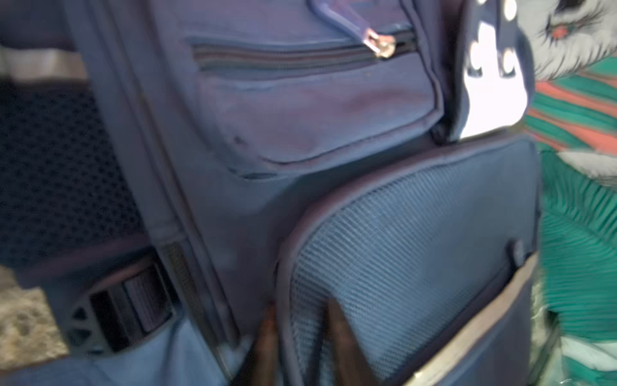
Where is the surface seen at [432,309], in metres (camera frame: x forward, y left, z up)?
(0.126, -0.075, -0.067)

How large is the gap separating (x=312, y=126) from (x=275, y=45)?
34 mm

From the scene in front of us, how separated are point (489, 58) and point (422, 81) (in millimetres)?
63

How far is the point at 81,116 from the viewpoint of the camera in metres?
0.08

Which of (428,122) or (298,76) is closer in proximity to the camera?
(298,76)

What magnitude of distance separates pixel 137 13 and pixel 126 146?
0.132 ft

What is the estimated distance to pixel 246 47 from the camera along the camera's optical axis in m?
0.08

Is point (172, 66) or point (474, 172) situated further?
point (474, 172)

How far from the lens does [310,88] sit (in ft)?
0.31

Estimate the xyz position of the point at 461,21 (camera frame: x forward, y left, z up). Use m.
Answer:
(0.132, -0.096, 0.095)

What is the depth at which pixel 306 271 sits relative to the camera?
0.09 metres

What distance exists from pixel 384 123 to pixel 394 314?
94mm

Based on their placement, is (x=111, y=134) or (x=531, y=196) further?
(x=531, y=196)

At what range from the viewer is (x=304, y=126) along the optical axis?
87 mm

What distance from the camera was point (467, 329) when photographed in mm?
136

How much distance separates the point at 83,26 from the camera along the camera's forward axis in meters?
0.07

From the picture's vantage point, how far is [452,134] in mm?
130

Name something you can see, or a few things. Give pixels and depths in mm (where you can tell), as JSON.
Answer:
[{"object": "mesh side pocket", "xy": [417, 233]}, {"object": "metal puller", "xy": [379, 41], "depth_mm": 112}]
